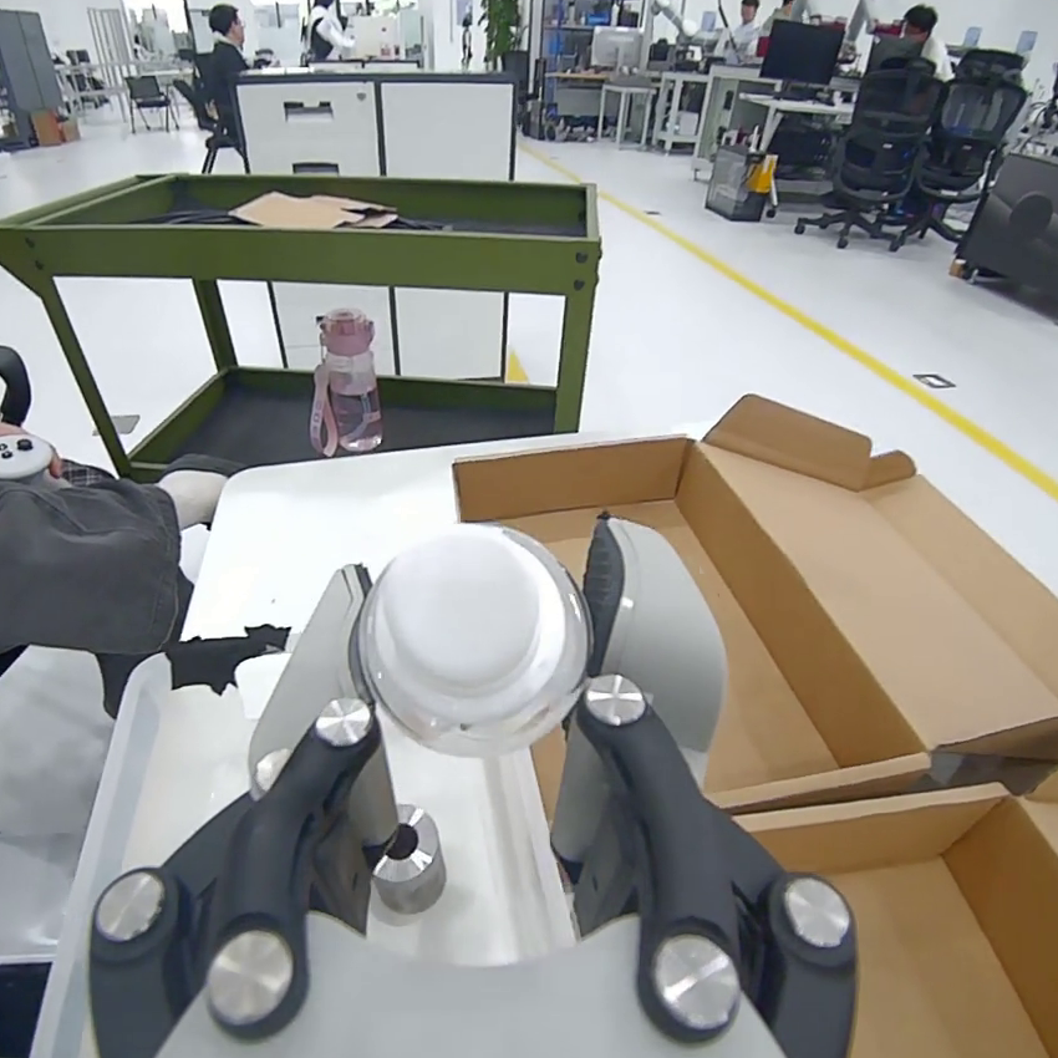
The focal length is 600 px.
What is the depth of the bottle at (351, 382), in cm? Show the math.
Actual span ≈ 9.5 cm
Opposite edges: (315, 382), (376, 382)
Span in the image = 376 - 315 = 61 px
Distance from the camera = focal length × actual span / span in the image = 600 × 9.5 / 61 = 93.4 cm
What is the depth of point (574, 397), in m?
0.702
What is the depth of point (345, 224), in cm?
77.9
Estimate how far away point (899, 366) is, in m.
2.160
